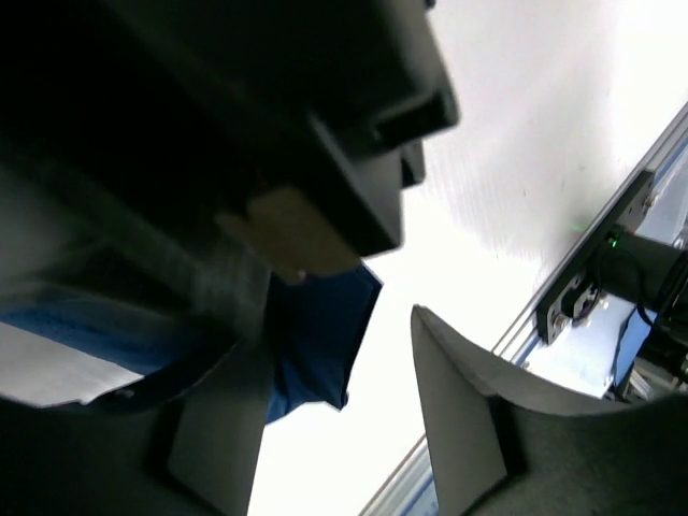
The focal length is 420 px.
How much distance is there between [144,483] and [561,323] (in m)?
0.413

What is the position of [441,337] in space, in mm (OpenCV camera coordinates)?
(25, 19, 110)

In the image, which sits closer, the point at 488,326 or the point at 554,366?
the point at 488,326

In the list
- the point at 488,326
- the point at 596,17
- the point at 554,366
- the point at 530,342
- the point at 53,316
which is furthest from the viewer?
the point at 554,366

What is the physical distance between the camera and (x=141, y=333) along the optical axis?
117 mm

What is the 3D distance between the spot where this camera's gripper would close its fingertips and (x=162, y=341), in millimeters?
59

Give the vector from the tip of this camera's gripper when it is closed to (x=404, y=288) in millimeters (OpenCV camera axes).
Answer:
(33, -4, 77)

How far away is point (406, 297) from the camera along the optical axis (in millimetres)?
231

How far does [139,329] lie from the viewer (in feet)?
0.378

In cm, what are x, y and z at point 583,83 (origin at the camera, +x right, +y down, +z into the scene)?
(14.9, -11.4, 26.2)

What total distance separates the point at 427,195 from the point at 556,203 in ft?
0.511

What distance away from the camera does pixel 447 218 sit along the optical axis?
225 millimetres

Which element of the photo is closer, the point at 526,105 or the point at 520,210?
the point at 526,105

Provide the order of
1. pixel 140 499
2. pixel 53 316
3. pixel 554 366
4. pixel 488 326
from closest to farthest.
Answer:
pixel 140 499, pixel 53 316, pixel 488 326, pixel 554 366

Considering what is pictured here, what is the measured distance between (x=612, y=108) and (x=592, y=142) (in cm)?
2.8

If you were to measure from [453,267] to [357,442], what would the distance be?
0.123 metres

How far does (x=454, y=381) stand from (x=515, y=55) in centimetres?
18.1

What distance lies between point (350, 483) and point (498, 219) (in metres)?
0.196

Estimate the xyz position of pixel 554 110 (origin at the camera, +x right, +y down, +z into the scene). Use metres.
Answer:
(0.125, -0.093, 0.251)

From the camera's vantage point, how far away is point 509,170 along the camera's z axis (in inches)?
9.66

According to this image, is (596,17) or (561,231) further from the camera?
(561,231)

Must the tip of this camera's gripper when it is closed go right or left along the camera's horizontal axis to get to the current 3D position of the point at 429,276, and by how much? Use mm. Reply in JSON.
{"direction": "right", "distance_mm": 48}

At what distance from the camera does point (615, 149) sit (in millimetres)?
345

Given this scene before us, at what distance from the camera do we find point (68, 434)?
0.045 m

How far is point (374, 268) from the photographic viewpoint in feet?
0.665

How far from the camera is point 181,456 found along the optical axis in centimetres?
6.7

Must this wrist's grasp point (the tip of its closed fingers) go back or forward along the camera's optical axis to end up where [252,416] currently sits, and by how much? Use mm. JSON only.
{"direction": "back", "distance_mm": 34}
